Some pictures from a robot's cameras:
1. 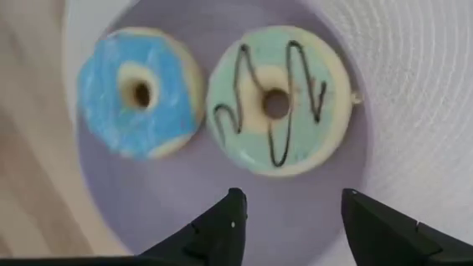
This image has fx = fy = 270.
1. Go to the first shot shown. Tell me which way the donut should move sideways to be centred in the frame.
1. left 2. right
2
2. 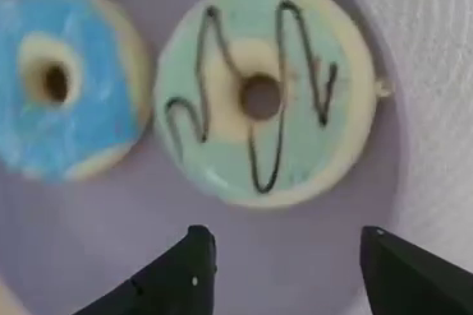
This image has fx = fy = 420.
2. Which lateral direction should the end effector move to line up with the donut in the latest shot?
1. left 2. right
1
